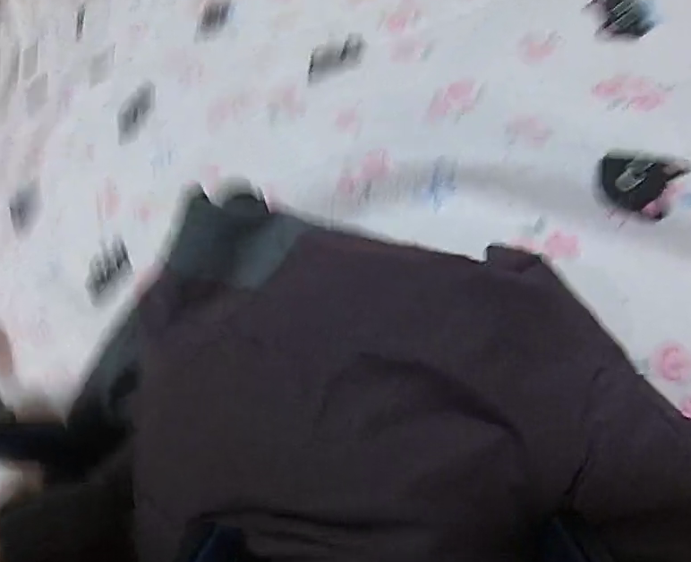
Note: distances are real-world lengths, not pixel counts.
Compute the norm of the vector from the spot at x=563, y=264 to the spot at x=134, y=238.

About 17.4 centimetres.

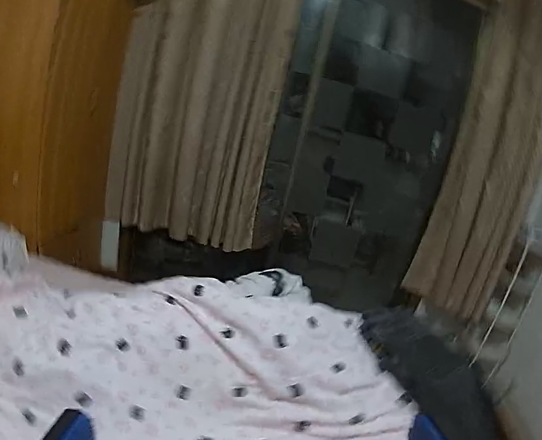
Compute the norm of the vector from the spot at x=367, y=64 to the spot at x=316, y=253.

About 110.6 centimetres.

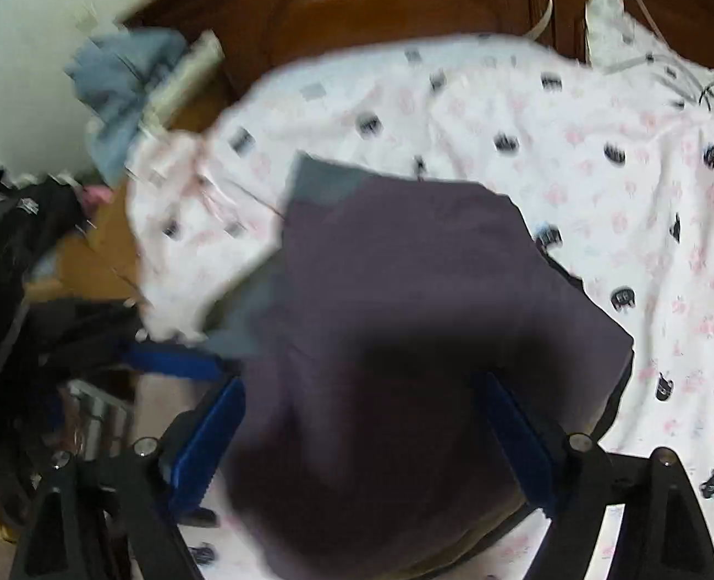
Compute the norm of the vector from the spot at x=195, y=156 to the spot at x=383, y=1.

About 42.6 centimetres.

